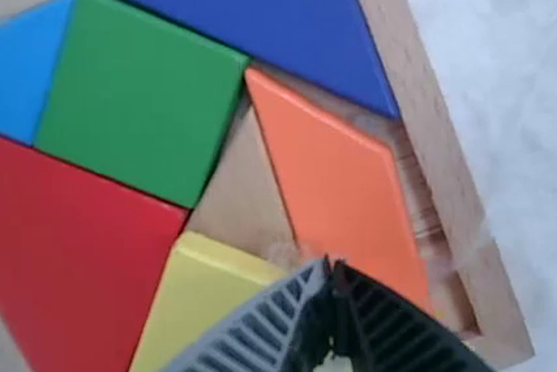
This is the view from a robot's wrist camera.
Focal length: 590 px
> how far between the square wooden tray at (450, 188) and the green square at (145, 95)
69 mm
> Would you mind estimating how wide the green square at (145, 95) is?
37 mm
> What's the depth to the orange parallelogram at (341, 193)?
130 mm
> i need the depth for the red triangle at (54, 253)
133 mm
